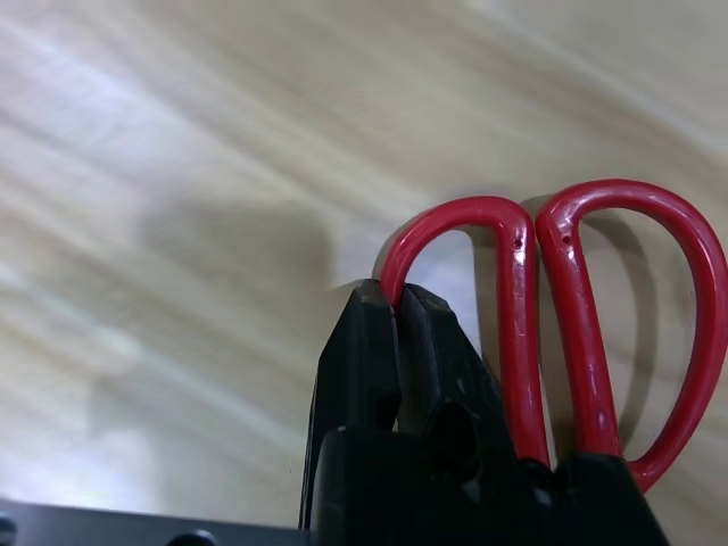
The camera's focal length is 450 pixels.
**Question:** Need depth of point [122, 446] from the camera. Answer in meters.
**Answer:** 0.138

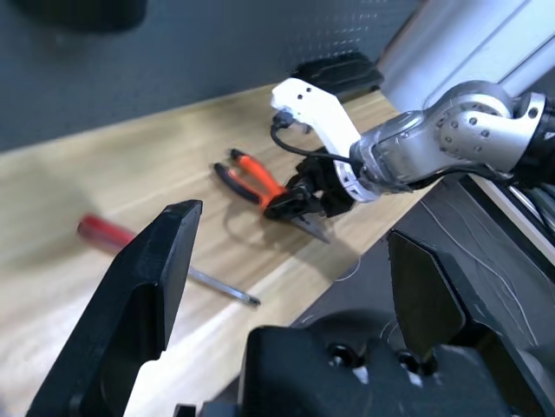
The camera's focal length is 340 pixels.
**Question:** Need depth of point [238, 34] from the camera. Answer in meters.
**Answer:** 0.416

